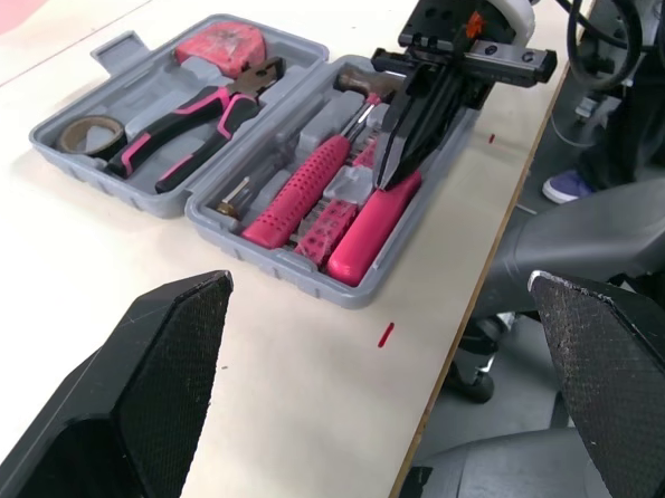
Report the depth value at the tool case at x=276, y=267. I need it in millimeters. ~225 mm
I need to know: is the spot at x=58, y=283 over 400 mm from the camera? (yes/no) no
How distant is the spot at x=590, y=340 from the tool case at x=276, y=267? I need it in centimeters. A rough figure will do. ~17 cm
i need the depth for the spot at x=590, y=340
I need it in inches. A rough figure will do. ~3 in
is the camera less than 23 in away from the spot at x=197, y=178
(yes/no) yes
